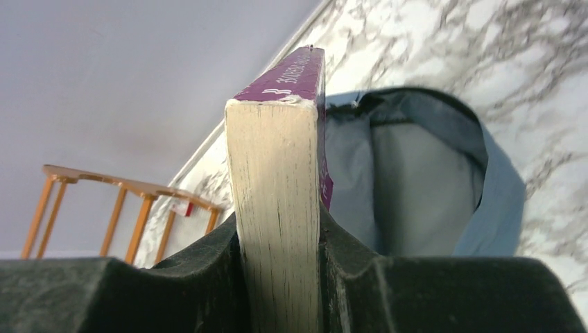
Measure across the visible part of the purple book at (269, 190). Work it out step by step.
True span ≈ 2.5 cm
Endpoints: (232, 191), (320, 189)
Span in pixels = √((320 - 232)² + (191 - 189)²) = 88 px
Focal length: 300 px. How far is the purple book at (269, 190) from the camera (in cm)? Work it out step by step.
Distance from the camera = focal length · true span / span in pixels = 300 · 2.5 / 88 = 8.5 cm
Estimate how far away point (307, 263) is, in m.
0.092
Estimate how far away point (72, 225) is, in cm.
81.2
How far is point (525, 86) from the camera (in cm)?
39.0
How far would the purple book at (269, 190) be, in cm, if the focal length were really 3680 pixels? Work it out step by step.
Distance from the camera = focal length · true span / span in pixels = 3680 · 2.5 / 88 = 104.5 cm
